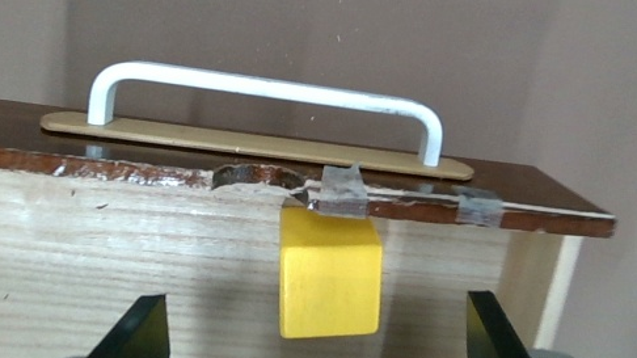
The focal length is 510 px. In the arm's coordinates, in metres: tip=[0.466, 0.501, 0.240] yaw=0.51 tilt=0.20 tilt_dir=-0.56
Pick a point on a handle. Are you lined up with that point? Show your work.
Handle: at (134, 70)
Spot straight below the gripper: (305, 108)
Gap right in the image ≈ -0.076 m
Gap up in the image ≈ 0.061 m
Image right, in the arm's axes = (cos(yaw), sin(yaw)) = (cos(0.51), sin(0.51)) = (0.873, 0.488)
Image up, in the arm's axes = (-sin(yaw), cos(yaw)) = (-0.488, 0.873)
Move = gap right × image right + gap up × image up = -0.076 × (0.873, 0.488) + 0.061 × (-0.488, 0.873) = (-0.096, 0.016) m
Target = tip + move = (0.466, 0.501) + (-0.096, 0.016) = (0.370, 0.517) m
Length of the move = √((-0.096)² + 0.016²) = 0.097 m
Lined up (within 0.02 m)? 0.097 ≥ 0.02, so no
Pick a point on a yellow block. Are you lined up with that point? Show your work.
Yellow block: at (332, 256)
Spot straight below the gripper: (305, 108)
Gap right in the image ≈ 0.009 m
Gap up in the image ≈ -0.025 m
Image right, in the arm's axes = (cos(yaw), sin(yaw)) = (cos(0.51), sin(0.51)) = (0.873, 0.488)
Image up, in the arm's axes = (-sin(yaw), cos(yaw)) = (-0.488, 0.873)
Move = gap right × image right + gap up × image up = 0.009 × (0.873, 0.488) + (-0.025) × (-0.488, 0.873) = (0.020, -0.017) m
Target = tip + move = (0.466, 0.501) + (0.020, -0.017) = (0.486, 0.484) m
Length of the move = √(0.020² + (-0.017)²) = 0.026 m
Lined up (within 0.02 m)? 0.026 ≥ 0.02, so no
